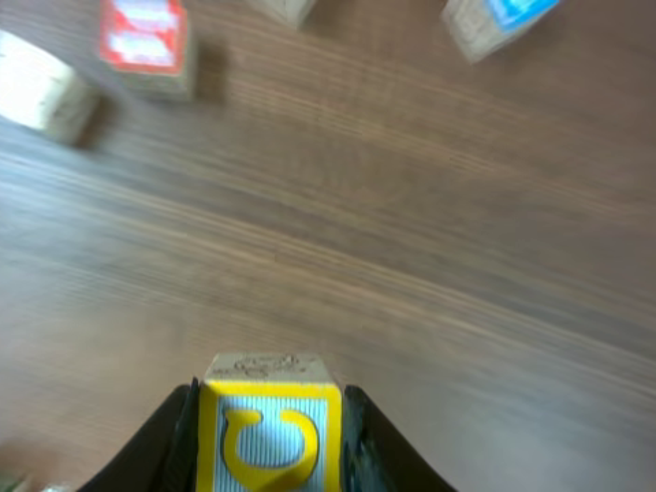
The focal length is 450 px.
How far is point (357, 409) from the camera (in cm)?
8.0
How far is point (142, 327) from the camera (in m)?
0.211
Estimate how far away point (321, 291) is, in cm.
21.3
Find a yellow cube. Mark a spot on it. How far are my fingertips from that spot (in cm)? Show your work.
Where the fingertips would meet: at (269, 407), depth ≈ 9.5 cm
Yellow cube: at (269, 403), depth ≈ 8.5 cm
Ahead = object depth - fingertip depth = 8.5 - 9.5 = -1.0 cm
Right of the fingertips ≈ 0.0 cm
Down from the fingertips ≈ -0.4 cm
Total distance = sqrt(ahead^2 + right^2 + down^2) = sqrt((-1.0)^2 + 0.0^2 + (-0.4)^2) = 1.1 cm
